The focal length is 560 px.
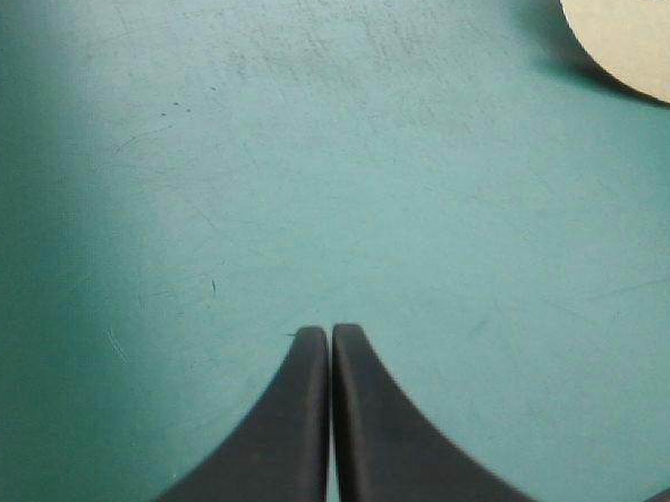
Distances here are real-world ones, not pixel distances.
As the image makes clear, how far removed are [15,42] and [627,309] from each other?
1.420 feet

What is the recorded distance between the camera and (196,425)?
25.7 centimetres

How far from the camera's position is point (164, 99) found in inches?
14.66

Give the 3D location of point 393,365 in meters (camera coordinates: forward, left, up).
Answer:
(0.284, -0.029, -0.057)

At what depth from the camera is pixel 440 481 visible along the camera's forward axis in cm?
6.6

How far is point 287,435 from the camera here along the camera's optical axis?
78mm

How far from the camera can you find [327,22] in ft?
1.46

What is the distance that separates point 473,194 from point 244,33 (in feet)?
0.71

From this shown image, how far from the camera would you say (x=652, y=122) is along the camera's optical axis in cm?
42.1

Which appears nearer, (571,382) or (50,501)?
(50,501)

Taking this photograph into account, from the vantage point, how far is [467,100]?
1.347 ft

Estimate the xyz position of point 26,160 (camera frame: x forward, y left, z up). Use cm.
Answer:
(32.9, 18.2, 5.4)

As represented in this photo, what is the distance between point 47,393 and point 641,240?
33.9cm

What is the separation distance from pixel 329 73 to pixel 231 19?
9.5cm

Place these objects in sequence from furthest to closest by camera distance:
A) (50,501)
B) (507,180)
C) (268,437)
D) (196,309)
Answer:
(507,180)
(196,309)
(50,501)
(268,437)

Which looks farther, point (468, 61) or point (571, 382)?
point (468, 61)

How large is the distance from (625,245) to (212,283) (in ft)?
0.81

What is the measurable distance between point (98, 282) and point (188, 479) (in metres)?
0.25

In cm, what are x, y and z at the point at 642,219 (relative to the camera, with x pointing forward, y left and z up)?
(36.3, -19.5, 2.1)

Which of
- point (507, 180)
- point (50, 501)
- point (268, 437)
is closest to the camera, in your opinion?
point (268, 437)

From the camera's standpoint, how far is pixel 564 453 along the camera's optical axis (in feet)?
0.89

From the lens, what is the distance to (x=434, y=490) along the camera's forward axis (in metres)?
0.06
